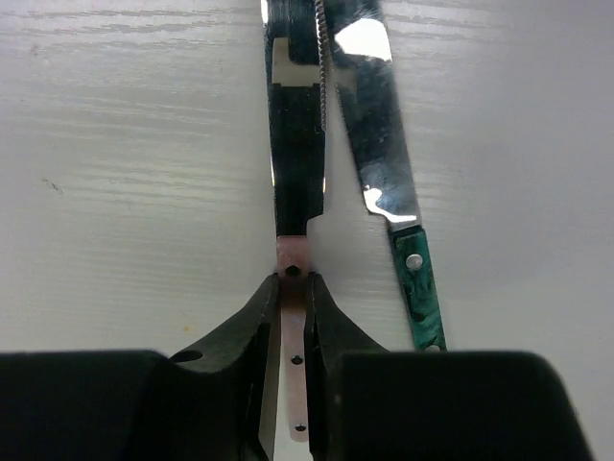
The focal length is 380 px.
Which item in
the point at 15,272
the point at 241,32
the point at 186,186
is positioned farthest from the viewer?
the point at 15,272

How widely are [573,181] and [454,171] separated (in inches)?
1.65

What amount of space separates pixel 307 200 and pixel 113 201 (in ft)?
0.236

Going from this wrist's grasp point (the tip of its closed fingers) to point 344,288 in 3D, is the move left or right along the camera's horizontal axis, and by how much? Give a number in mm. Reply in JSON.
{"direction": "right", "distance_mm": 20}

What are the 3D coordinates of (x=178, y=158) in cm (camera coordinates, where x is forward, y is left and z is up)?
(13.0, 4.5, 2.6)

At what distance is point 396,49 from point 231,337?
9.3cm

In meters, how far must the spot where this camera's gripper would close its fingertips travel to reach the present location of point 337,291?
0.017

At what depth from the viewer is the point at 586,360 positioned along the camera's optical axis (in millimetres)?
169

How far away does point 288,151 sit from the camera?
0.388ft

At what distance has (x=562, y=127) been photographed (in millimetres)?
121

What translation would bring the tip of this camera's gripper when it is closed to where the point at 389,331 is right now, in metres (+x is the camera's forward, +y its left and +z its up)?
(0.010, -0.039, -0.022)

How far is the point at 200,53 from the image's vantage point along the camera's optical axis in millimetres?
114

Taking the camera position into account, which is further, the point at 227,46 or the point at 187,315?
the point at 187,315

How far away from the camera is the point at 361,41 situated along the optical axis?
108 millimetres

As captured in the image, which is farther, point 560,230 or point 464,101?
point 560,230

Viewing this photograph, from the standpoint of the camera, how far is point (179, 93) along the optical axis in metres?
0.119

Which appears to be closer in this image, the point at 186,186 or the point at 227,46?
the point at 227,46

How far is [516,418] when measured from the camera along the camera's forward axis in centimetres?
3.0

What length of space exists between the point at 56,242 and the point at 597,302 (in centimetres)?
21.9

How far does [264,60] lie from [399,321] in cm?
11.1

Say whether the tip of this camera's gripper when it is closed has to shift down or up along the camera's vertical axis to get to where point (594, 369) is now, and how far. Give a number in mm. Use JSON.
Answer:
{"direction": "down", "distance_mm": 43}

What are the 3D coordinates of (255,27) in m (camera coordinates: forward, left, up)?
(0.110, 0.016, 0.060)

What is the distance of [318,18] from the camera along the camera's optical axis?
0.105 meters

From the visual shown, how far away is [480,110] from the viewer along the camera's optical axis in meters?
0.120

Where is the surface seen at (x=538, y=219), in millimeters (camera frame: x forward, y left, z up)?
(137, -84, 5)

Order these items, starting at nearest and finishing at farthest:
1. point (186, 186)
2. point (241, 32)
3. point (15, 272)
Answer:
1. point (241, 32)
2. point (186, 186)
3. point (15, 272)

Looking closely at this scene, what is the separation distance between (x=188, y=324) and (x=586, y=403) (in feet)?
0.637
